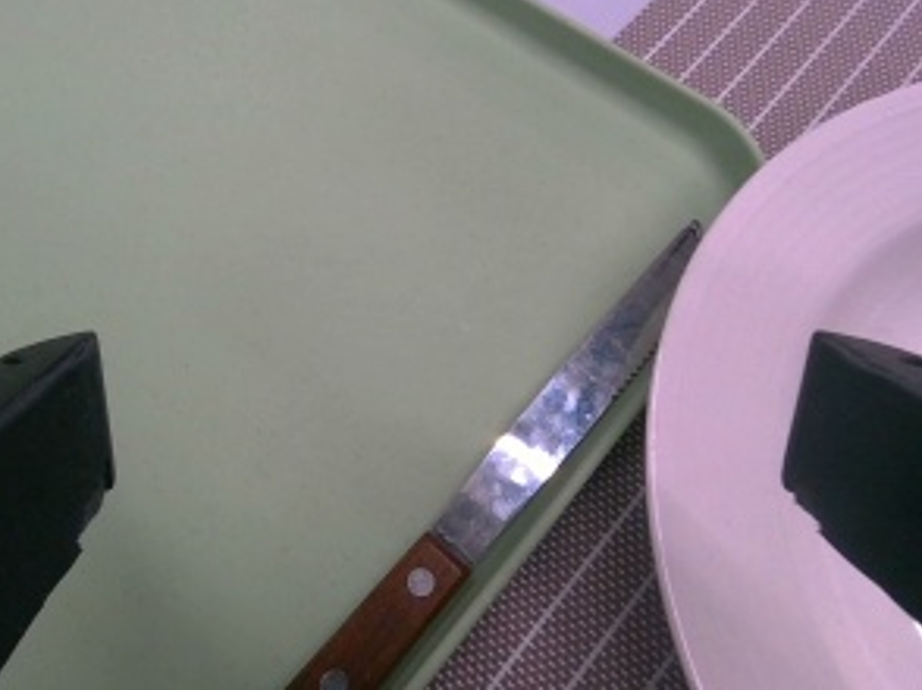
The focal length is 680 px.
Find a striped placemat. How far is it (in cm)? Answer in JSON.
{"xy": [801, 23], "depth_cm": 21.6}
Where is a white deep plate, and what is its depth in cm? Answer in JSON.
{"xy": [879, 239], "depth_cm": 15.5}
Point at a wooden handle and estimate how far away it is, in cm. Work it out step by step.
Location: (362, 653)
Edges: (359, 609), (406, 651)
Size in the image = √((406 − 359)² + (651 − 609)²) = 63 px
Physical size ≈ 1.3 cm
Distance = focal length × physical size ÷ size in the image = 680 × 1.3 ÷ 63 = 14.0 cm
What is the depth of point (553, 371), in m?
0.18
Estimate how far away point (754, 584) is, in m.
0.13
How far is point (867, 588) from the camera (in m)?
0.15
